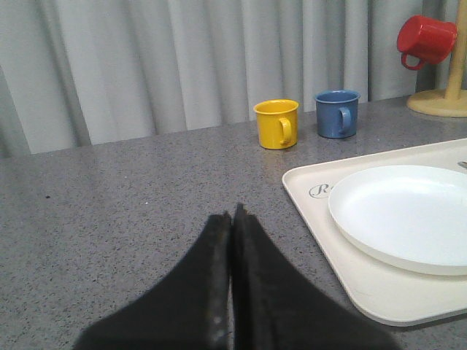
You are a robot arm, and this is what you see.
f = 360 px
To turn away from the plate seen at x=401, y=213, should the wrist camera pan right or left? Format: JSON
Answer:
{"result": "left"}
Suppose a sheet of paper hides the photo's right half. Would most of the blue mug be hidden? Format: JSON
Answer:
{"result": "yes"}
If a spotlight crossed the photo starting at the right edge, would it light the plate seen at x=401, y=213 after or before lighting the centre? Format: JSON
Answer:
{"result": "before"}
